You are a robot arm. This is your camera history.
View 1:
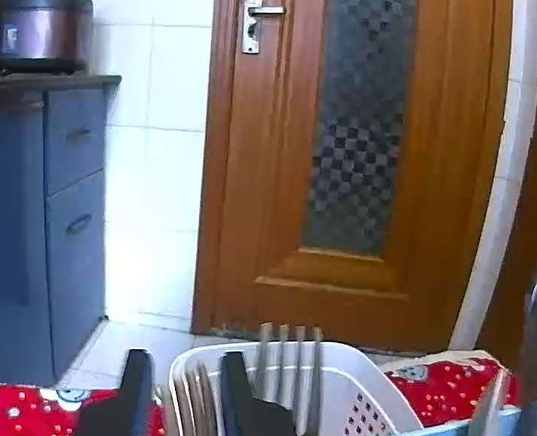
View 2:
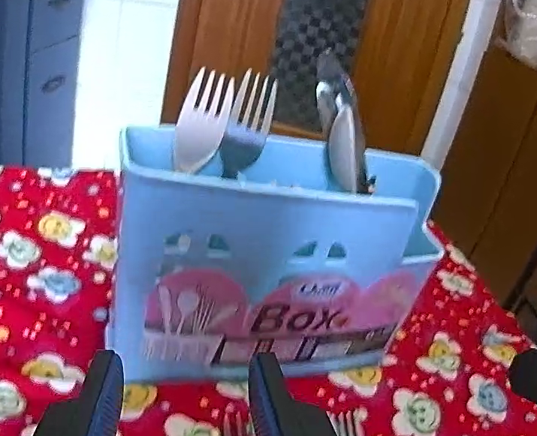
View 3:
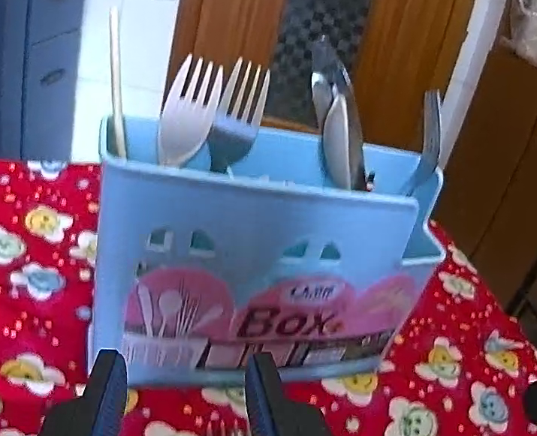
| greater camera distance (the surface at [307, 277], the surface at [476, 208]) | the surface at [476, 208] |
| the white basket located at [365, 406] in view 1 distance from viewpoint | 0.3m |
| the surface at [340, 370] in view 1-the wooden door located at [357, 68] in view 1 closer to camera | the surface at [340, 370] in view 1 |
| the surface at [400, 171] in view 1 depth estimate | 1.3m |
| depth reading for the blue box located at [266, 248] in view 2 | 0.2m |
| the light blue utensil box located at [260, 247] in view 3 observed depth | 0.2m |
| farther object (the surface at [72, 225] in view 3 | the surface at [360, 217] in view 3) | the surface at [72, 225] in view 3 |
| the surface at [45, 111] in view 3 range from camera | 1.2m |
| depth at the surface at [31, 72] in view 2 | 1.0m |
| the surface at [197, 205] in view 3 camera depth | 0.2m |
